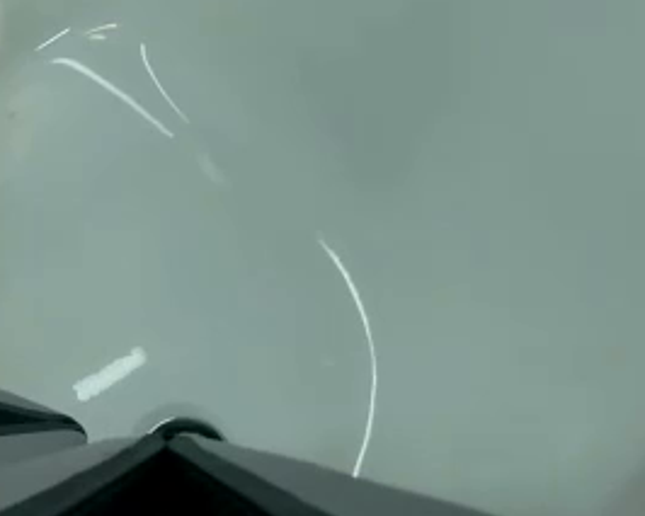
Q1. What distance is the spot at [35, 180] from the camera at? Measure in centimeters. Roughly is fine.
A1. 30 cm

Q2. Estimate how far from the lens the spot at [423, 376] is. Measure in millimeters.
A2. 204 mm

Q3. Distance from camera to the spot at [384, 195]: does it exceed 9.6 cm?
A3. Yes

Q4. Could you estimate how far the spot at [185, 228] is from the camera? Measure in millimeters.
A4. 253 mm

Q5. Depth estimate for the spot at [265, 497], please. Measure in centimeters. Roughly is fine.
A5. 7 cm

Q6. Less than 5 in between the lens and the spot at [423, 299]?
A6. No

